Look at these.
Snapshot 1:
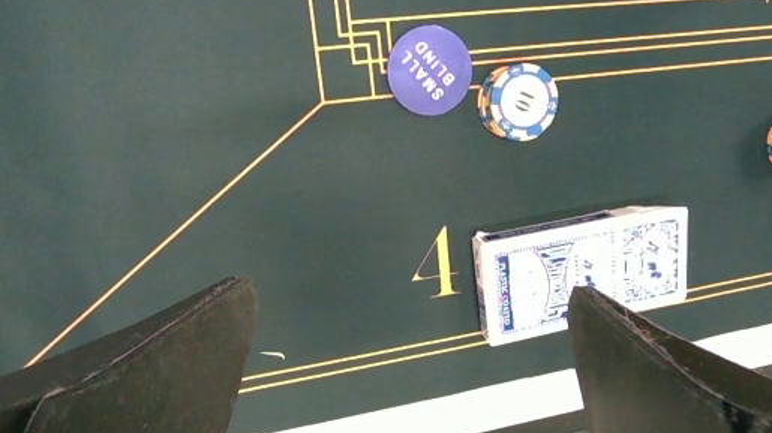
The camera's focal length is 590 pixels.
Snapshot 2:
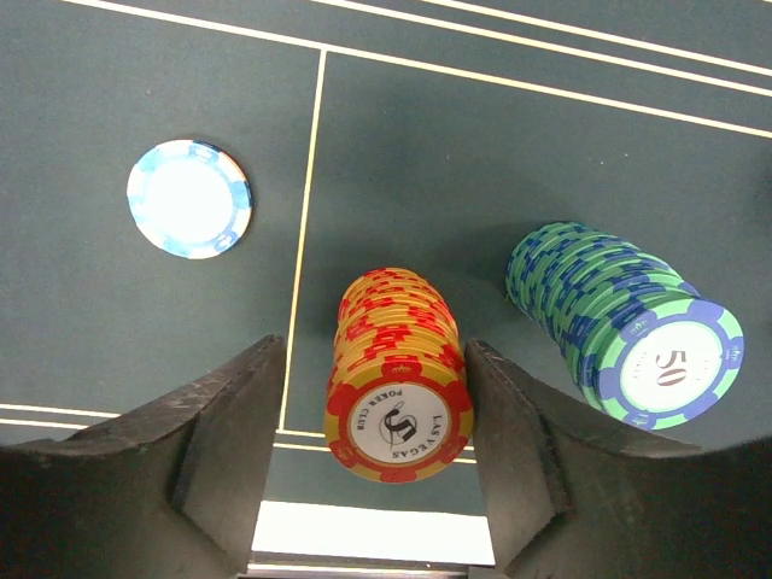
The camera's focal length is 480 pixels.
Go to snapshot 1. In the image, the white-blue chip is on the right.
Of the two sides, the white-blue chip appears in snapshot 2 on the left.
